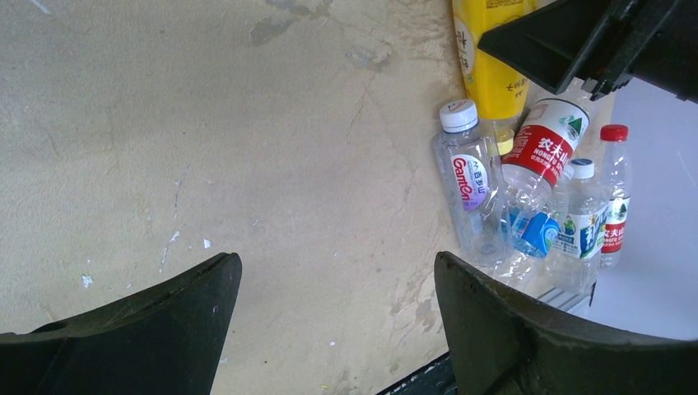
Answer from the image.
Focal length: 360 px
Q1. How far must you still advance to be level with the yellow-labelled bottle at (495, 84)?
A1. Around 0.201m.

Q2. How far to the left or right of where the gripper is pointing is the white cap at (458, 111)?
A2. Right: 0.099m.

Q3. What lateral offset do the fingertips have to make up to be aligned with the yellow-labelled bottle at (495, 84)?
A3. Right: 0.132m.

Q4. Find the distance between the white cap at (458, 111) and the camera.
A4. Around 0.309m.

